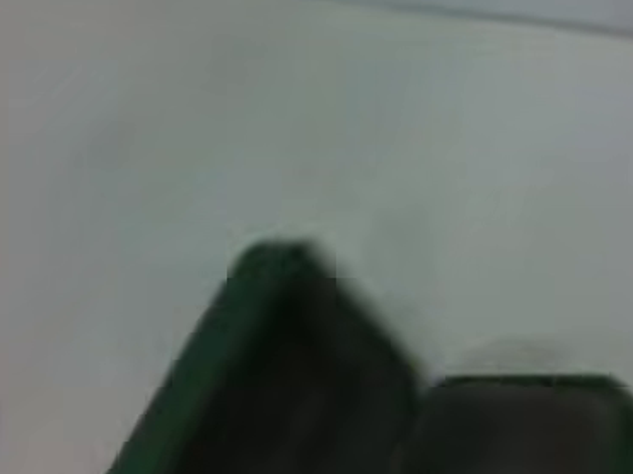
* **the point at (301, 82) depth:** 39 cm
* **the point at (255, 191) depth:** 37 cm
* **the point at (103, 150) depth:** 42 cm
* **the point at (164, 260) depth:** 37 cm
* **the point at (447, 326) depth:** 30 cm
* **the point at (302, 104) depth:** 38 cm
